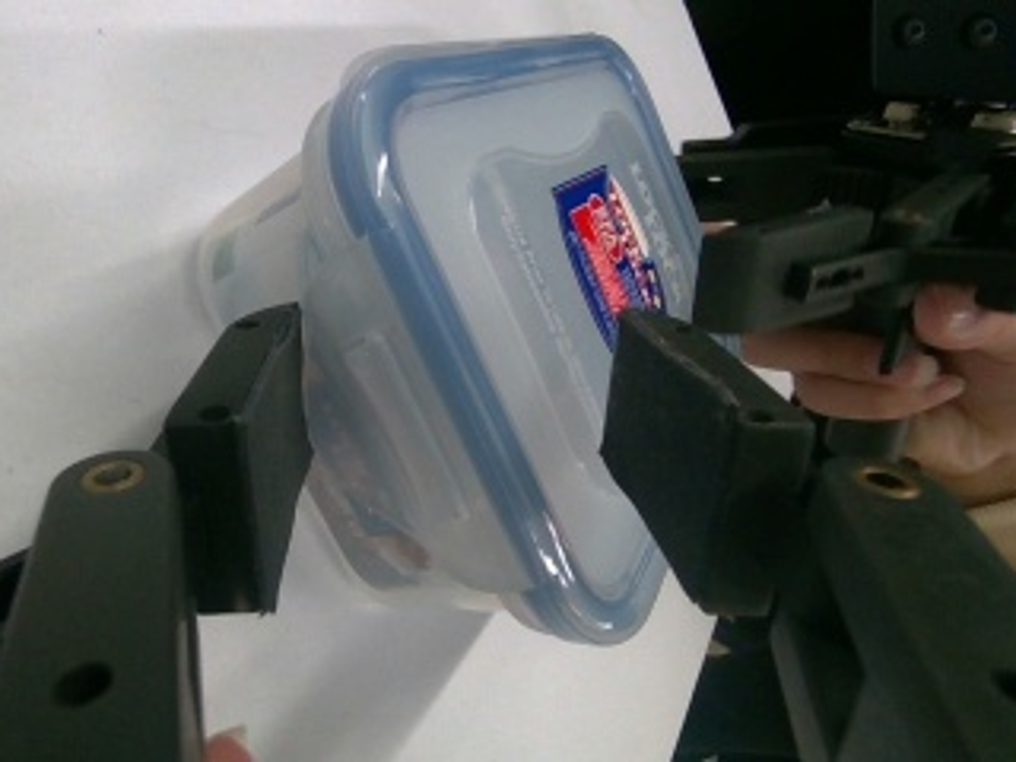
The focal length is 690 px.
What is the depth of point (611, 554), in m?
0.10
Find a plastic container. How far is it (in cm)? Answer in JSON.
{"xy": [471, 217], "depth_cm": 9.5}
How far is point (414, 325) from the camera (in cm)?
8.4
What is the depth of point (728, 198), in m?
0.20
